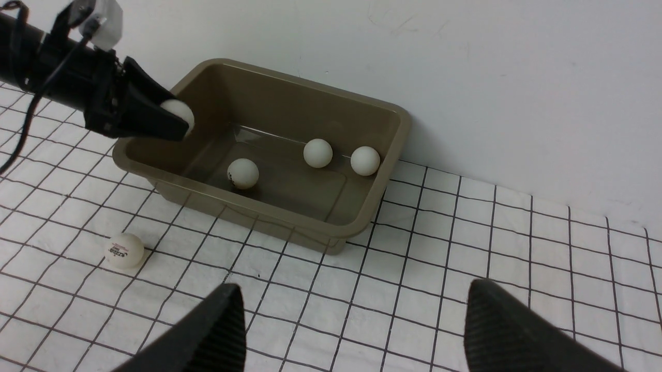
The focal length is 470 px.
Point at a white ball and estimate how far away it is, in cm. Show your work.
Pixel: (180, 114)
Edges: (169, 99), (192, 128)
Span in the image = √((192 − 169)² + (128 − 99)²) = 37 px
True span ≈ 3.8 cm
Distance = focal length × true span / span in the image = 470 × 3.8 / 37 = 48.3 cm
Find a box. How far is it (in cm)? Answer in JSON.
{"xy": [269, 207], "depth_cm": 49.2}
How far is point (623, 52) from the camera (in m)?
0.470
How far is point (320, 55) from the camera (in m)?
0.604
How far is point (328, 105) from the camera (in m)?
0.632
